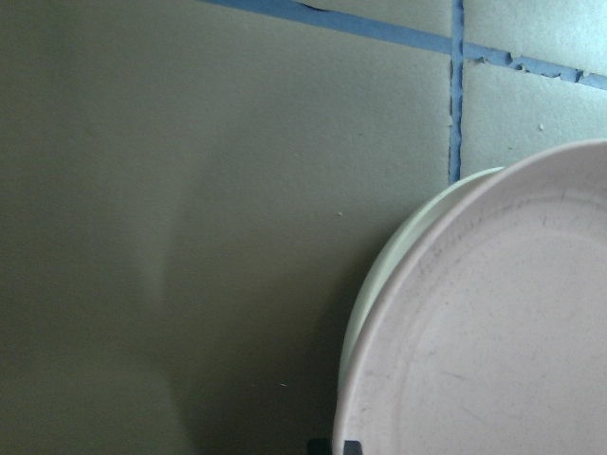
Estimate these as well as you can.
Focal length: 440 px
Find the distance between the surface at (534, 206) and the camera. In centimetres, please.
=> 21.6 cm
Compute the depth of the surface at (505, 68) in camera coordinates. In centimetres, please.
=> 28.3 cm
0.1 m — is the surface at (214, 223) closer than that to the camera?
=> no
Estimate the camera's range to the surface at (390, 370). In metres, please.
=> 0.204 m
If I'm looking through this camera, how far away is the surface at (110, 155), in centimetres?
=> 18.0 cm
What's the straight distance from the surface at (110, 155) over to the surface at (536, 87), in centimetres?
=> 27.1 cm
